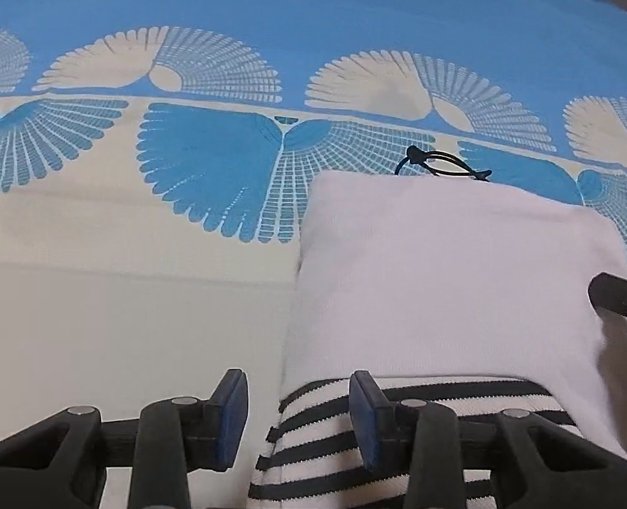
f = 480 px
Q: As seen in the photo, which lies farther from the camera: pixel x=54, y=6 or pixel x=206, y=252? Tell me briefly.
A: Of pixel x=54, y=6 and pixel x=206, y=252, the one sitting further away is pixel x=54, y=6.
Q: As seen in the photo, which lies farther from the camera: pixel x=240, y=485 or pixel x=356, y=77? Tell me briefly.
A: Of pixel x=240, y=485 and pixel x=356, y=77, the one sitting further away is pixel x=356, y=77.
Q: Camera-to-pixel x=24, y=171 range? Tell me briefly.
A: Pixel x=24, y=171 has a depth from the camera of 14.4 inches.
Q: Please verify whether the lens is less than 21 inches from pixel x=239, y=132. Reply YES or NO.
A: YES
Q: Please tell me the depth of pixel x=375, y=167 as seen from the camera. Tell me briefly.
A: Measured from the camera, pixel x=375, y=167 is 16.3 inches away.
Q: How distant is pixel x=206, y=252 from pixel x=54, y=6? Tell me briefly.
A: From pixel x=54, y=6 to pixel x=206, y=252 it is 20.9 inches.
Q: Estimate the real-world distance between pixel x=375, y=167 and pixel x=356, y=77. Tell me briefly.
A: Pixel x=375, y=167 and pixel x=356, y=77 sit about 5.8 inches from each other.
